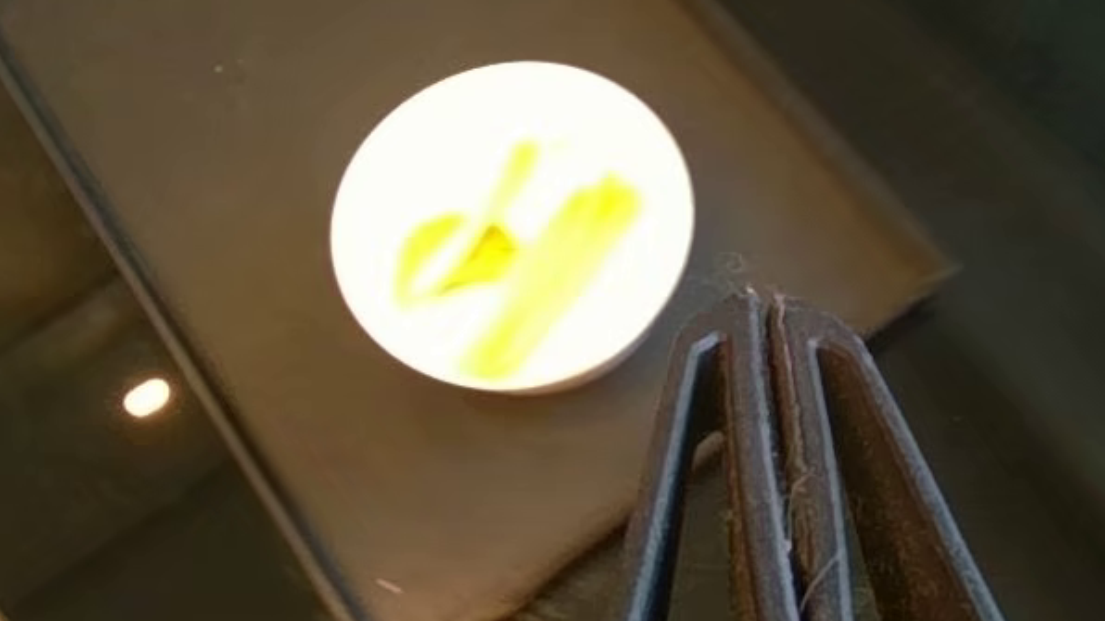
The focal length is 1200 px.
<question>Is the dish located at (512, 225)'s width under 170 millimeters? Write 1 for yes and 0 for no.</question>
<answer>1</answer>
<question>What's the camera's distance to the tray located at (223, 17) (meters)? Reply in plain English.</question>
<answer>Looking through the camera, the tray located at (223, 17) is about 0.499 meters away.</answer>
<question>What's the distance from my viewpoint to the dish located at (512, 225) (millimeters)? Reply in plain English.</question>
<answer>In this image, the depth of the dish located at (512, 225) is roughly 455 millimeters.</answer>
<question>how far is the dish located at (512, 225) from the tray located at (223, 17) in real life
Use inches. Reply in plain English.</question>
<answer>The tray located at (223, 17) and the dish located at (512, 225) are 6.5 inches apart.</answer>
